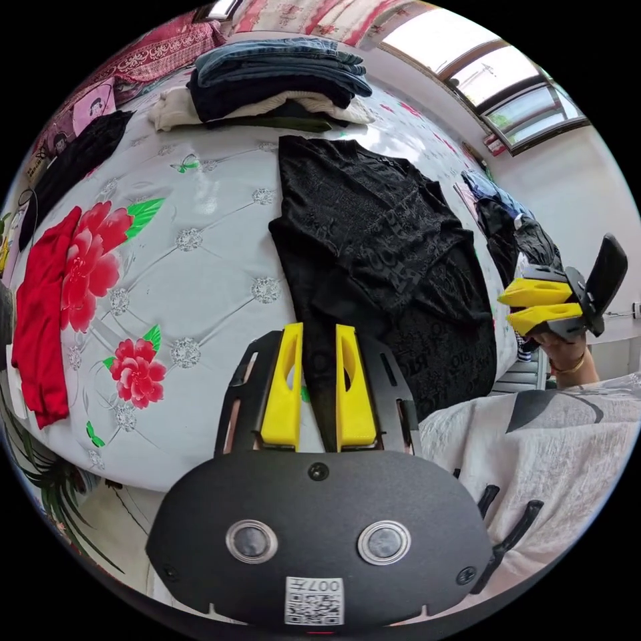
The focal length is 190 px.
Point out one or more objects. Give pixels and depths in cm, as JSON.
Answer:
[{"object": "black long sleeve", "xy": [380, 266], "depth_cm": 28.2}, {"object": "bed", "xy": [200, 266], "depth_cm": 19.7}]

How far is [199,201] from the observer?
0.650ft

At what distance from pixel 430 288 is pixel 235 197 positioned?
1.221 feet

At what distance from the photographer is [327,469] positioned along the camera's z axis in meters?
0.047

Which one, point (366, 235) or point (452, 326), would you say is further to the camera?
point (452, 326)

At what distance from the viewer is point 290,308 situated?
9.27 inches

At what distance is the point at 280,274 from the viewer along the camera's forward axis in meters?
0.235

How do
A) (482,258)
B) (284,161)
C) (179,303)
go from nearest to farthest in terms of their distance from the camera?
(179,303)
(284,161)
(482,258)

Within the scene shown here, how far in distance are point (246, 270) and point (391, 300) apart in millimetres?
211

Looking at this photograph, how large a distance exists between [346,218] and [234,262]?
18.9 centimetres

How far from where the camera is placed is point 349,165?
307mm

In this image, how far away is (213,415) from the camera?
0.180 meters

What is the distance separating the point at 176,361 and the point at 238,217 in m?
0.203

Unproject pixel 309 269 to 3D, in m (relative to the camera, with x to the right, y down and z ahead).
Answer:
(-0.017, -0.073, 0.233)

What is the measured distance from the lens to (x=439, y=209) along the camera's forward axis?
0.404m

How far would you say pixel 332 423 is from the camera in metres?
0.224

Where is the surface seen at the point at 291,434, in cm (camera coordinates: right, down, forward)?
(-1.2, 4.0, 6.2)

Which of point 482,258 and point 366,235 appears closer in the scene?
point 366,235
